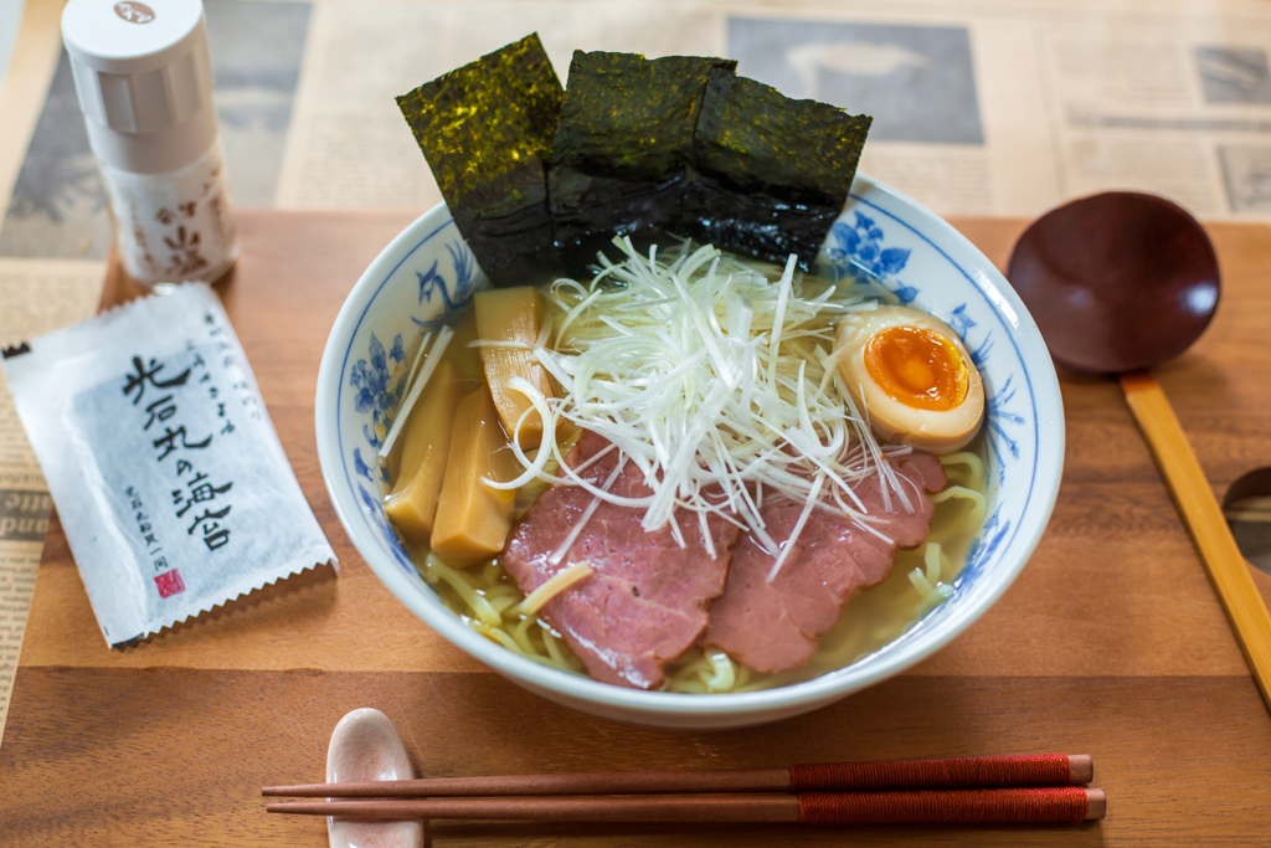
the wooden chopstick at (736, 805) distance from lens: 304 mm
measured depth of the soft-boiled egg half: 354 mm
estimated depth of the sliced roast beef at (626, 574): 323 mm
